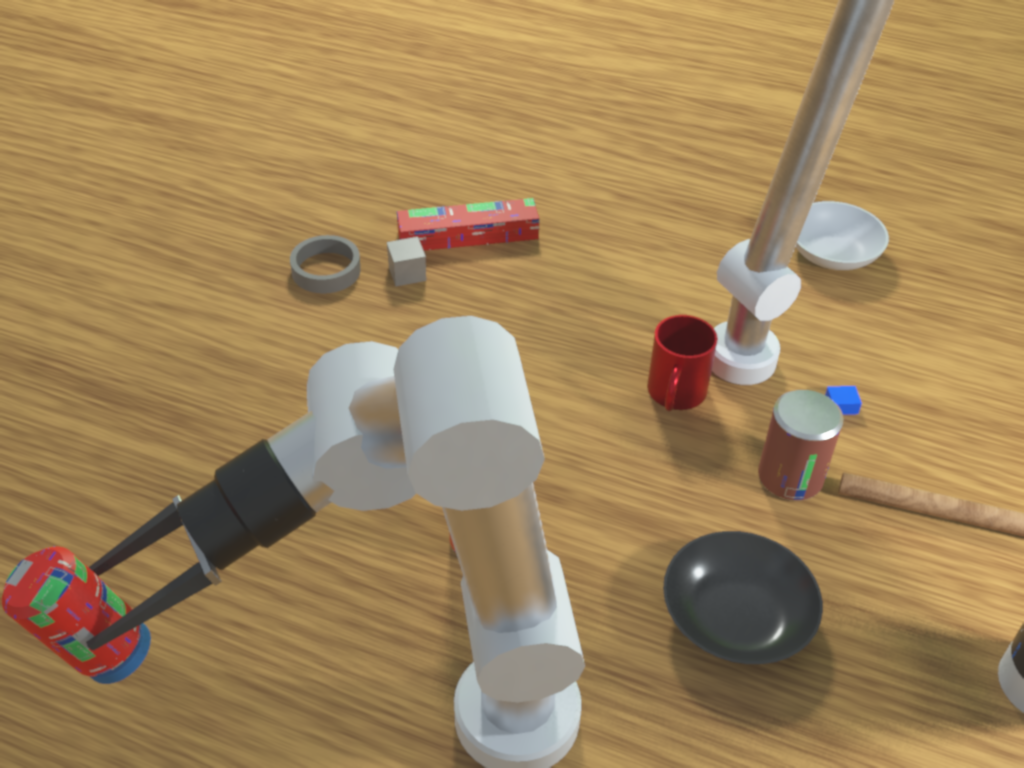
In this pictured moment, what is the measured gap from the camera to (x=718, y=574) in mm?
1243

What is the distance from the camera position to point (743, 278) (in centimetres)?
135.6

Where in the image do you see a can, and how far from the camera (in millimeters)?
(799, 444), 1253 millimeters

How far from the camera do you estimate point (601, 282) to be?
157.7 centimetres

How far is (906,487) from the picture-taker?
1.31 meters

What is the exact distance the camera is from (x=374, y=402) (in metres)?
0.85

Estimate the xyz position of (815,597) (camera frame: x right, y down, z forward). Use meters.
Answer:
(0.307, 0.216, 1.195)

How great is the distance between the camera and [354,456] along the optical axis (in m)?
0.88

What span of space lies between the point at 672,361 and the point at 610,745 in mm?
454

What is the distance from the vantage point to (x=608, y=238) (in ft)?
5.39

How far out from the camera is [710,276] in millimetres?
1590

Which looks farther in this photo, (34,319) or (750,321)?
(34,319)

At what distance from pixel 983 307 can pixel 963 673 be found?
0.57 m

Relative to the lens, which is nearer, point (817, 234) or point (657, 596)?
point (657, 596)

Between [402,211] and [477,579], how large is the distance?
814mm

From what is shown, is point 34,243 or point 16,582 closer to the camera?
point 16,582

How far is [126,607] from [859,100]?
4.766ft

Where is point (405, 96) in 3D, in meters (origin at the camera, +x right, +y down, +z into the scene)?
(-0.170, -0.459, 1.886)
